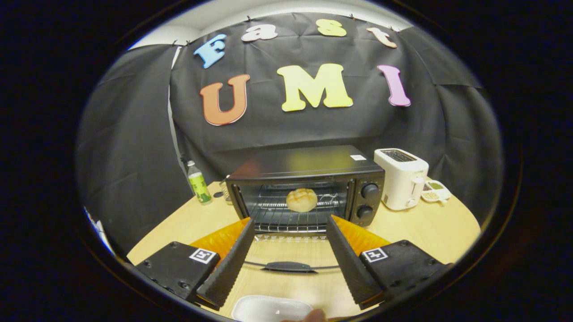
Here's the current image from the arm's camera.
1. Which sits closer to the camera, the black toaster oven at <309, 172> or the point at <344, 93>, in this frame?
the black toaster oven at <309, 172>
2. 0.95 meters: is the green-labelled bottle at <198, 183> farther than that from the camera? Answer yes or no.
no
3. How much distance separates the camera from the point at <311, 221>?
Depth: 0.332 meters.
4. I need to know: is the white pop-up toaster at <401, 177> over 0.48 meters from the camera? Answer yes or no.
no
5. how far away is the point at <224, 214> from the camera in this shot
Around 0.430 meters.
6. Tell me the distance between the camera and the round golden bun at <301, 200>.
Around 0.306 meters.
